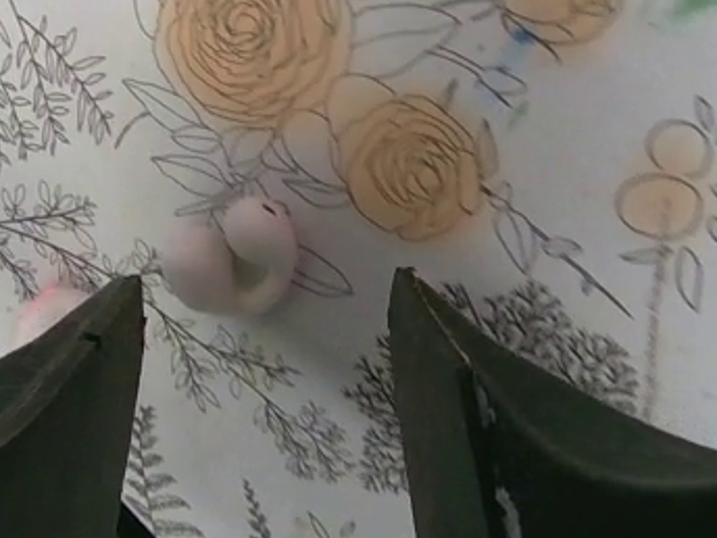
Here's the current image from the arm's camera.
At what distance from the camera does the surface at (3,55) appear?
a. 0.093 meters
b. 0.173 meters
b
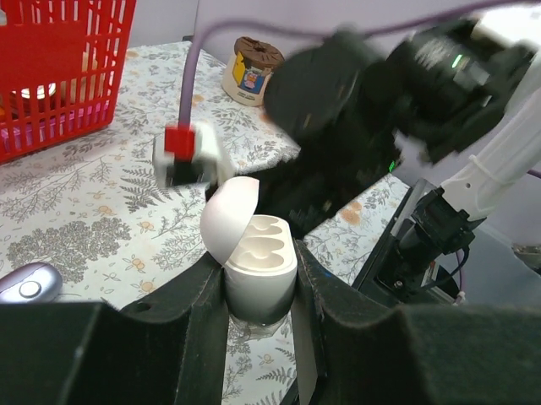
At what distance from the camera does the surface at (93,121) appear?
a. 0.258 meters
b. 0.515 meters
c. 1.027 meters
b
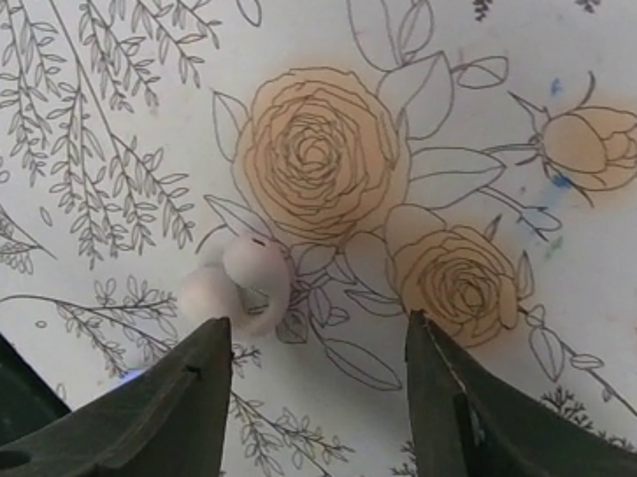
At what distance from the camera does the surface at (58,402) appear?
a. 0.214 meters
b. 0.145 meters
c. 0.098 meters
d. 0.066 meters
a
